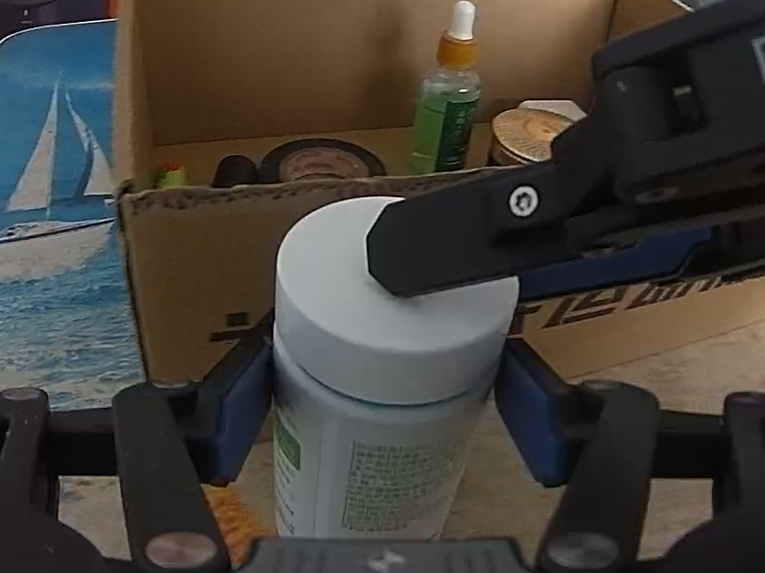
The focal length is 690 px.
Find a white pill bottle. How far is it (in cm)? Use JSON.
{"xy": [385, 379], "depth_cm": 11.3}
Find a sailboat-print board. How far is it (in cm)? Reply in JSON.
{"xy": [25, 301], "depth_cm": 27.0}
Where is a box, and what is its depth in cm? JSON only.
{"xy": [238, 54], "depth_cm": 37.0}
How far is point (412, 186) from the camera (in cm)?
18.3
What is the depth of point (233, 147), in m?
0.391
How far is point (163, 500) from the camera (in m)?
0.070
